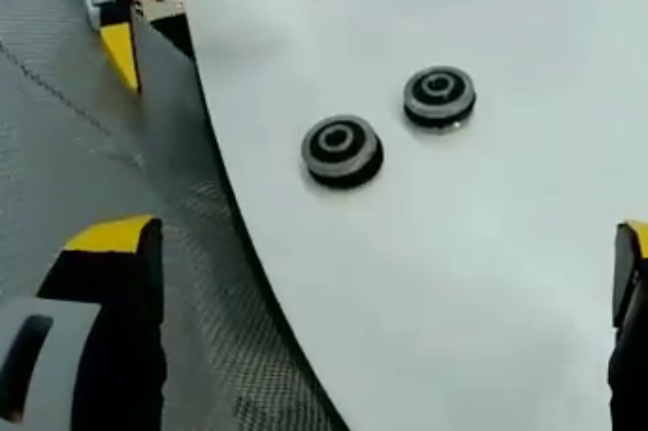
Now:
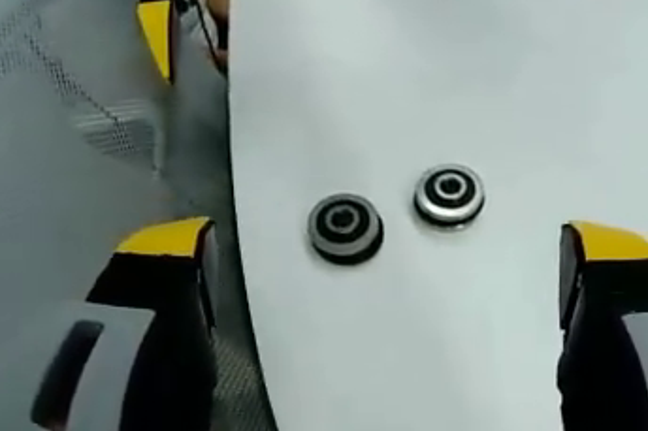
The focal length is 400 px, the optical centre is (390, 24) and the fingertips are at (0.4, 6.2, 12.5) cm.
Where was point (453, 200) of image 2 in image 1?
[442, 96]
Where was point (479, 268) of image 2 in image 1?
[482, 167]
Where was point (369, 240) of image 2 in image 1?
[367, 157]
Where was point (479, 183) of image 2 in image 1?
[467, 79]
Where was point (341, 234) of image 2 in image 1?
[337, 153]
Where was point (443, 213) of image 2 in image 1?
[435, 110]
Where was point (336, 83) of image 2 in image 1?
[302, 34]
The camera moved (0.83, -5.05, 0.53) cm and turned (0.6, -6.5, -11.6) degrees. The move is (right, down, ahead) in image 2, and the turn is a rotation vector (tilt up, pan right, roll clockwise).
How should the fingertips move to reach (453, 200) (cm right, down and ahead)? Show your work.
Match in image 1: (442, 96)
Lens distortion: too large to triangulate
Depth by eye: about 21.5 cm
Right of the camera: about 3.7 cm
Down from the camera: about 10.3 cm
From the fingertips = (right, down, depth) - fingertips = (3.7, 10.3, 21.5) - (0.4, 6.2, 12.5) = (3.3, 4.1, 9.0) cm
Between the fingers? no
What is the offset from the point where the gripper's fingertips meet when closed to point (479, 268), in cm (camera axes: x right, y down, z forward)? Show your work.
Match in image 1: (482, 167)
Lens distortion: too large to triangulate
Depth by eye: about 19.0 cm
Right of the camera: about 5.0 cm
Down from the camera: about 13.7 cm
From the fingertips = (right, down, depth) - fingertips = (5.0, 13.7, 19.0) - (0.4, 6.2, 12.5) = (4.6, 7.5, 6.5) cm
Between the fingers? no
